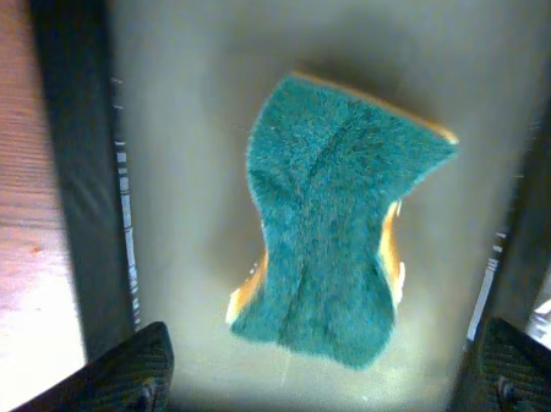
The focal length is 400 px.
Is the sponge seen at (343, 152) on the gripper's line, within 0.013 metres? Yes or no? No.
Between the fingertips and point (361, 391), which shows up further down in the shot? Point (361, 391).
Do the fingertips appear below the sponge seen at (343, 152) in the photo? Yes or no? Yes.
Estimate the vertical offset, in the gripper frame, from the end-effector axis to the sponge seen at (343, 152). Up 0.025 metres.
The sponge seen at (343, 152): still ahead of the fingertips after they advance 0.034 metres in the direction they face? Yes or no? Yes.
